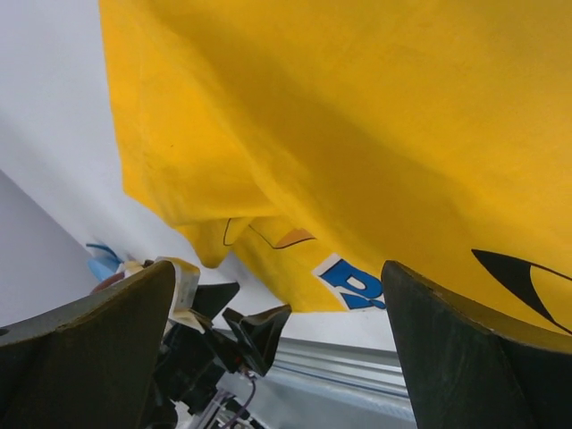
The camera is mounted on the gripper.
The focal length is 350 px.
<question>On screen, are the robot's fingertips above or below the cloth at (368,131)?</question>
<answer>Below.</answer>
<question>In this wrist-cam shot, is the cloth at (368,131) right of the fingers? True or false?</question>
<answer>True.</answer>
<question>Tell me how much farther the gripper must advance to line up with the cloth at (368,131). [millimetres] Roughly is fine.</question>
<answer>95 millimeters.</answer>
